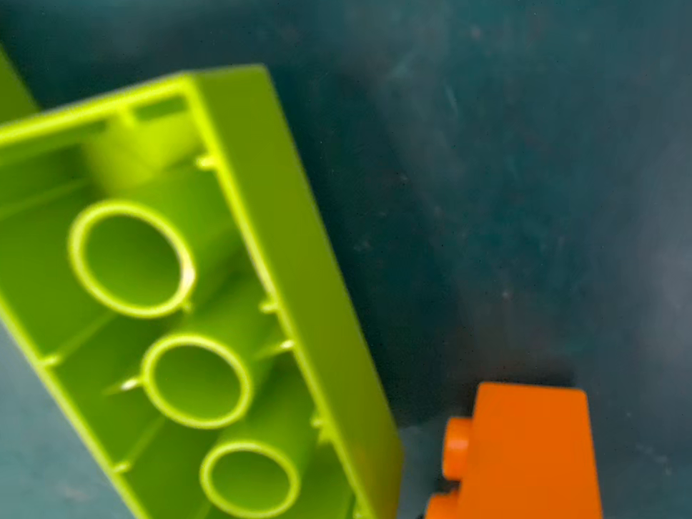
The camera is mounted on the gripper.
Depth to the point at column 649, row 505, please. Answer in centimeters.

I'd say 8.9 cm.

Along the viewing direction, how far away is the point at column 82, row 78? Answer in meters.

Depth: 0.082 m.

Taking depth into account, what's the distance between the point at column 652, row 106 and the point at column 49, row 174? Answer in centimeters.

Best guess: 8.2 cm.

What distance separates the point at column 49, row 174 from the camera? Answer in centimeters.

It's about 7.3 cm away.

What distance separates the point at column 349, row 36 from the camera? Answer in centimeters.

Somewhere near 7.1 cm.

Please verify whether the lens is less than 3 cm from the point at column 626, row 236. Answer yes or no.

No.

